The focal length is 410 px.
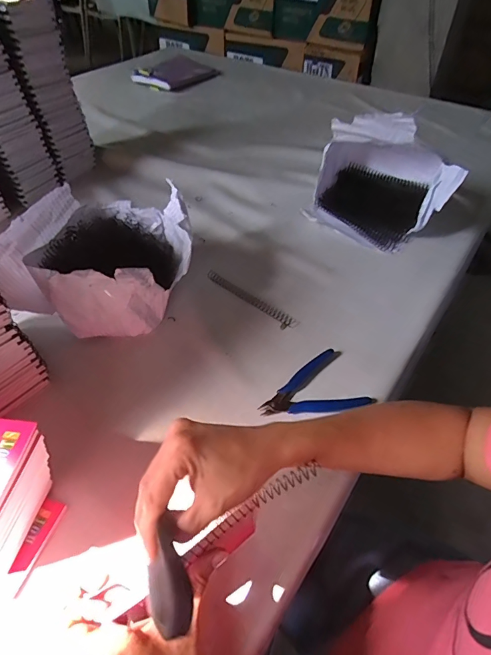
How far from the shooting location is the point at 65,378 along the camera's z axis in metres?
0.491

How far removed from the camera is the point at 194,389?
0.476 meters

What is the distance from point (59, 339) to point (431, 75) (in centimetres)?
160.4

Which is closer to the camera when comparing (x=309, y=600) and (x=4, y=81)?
(x=309, y=600)

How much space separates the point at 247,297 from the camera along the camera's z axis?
581mm

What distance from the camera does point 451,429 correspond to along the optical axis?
0.348 metres

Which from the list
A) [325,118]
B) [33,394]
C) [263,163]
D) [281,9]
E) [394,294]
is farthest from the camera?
[281,9]

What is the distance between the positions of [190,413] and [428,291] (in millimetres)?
400

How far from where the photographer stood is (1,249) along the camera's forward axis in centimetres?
49.0

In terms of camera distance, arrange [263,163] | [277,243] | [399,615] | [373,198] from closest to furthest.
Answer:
[399,615] < [277,243] < [373,198] < [263,163]

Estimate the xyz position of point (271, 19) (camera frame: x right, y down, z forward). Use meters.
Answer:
(0.106, -1.243, 1.636)

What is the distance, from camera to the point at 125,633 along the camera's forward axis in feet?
0.848

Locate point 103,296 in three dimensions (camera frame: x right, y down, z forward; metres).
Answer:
(-0.168, -0.037, 0.481)

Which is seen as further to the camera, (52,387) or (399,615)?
(52,387)

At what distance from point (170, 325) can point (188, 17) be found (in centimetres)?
183.7

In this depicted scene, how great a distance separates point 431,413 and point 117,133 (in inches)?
38.63

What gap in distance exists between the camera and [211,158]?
0.859 meters

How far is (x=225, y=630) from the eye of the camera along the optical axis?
12.73 inches

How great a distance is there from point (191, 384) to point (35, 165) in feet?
1.786

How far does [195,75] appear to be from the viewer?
1159 mm

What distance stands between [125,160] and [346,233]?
1.606ft

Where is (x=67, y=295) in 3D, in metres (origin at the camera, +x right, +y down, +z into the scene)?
(-0.214, -0.038, 0.488)

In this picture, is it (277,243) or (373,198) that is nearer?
(277,243)
